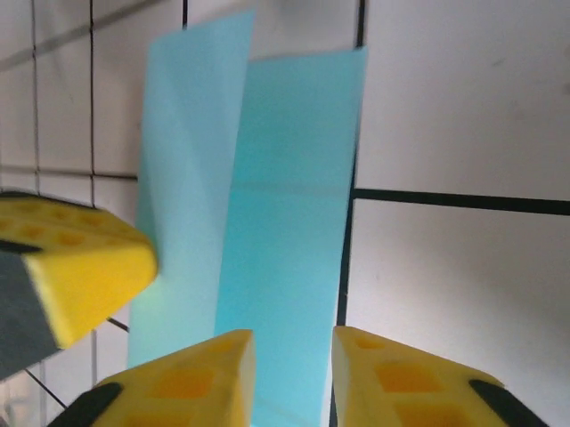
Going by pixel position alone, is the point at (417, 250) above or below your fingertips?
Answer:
above
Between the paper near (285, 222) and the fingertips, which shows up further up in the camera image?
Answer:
the paper near (285, 222)
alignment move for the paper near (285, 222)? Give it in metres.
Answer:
left 0.002 m, up 0.003 m
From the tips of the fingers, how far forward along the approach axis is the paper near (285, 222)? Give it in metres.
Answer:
0.066 m
